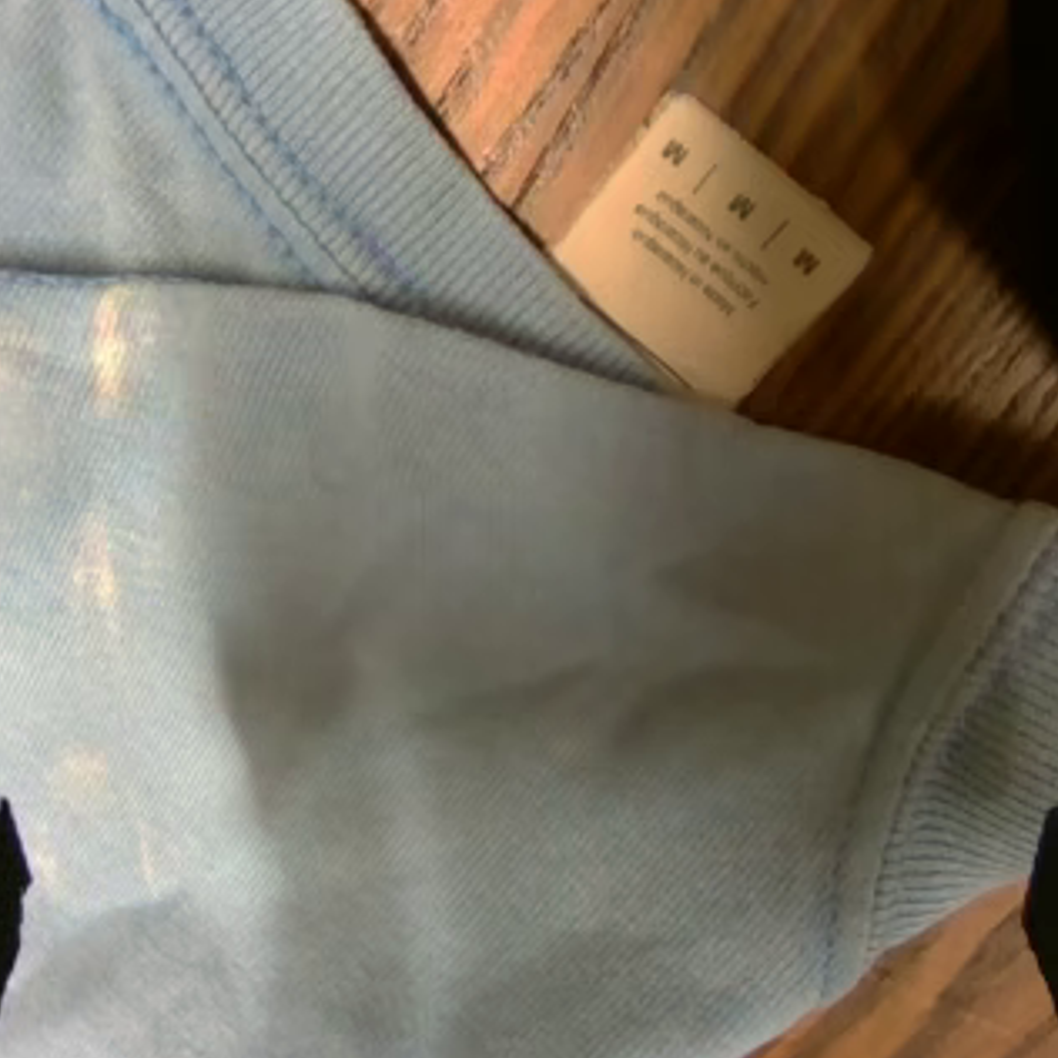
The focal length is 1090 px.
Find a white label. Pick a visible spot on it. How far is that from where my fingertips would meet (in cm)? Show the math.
Where the fingertips would meet: pixel (523, 854), depth ≈ 9.5 cm
White label: pixel (711, 256), depth ≈ 11.3 cm
Ahead = object depth - fingertip depth = 11.3 - 9.5 = 1.8 cm
Right of the fingertips ≈ 1.9 cm
Down from the fingertips ≈ -5.5 cm
Total distance = √(ahead² + right² + down²) = √(1.8² + 1.9² + (-5.5)²) = 6.1 cm
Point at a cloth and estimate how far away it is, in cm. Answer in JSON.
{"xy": [78, 463], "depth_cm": 13.2}
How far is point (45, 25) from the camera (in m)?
0.116
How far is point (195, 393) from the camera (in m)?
0.126
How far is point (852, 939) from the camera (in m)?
0.124
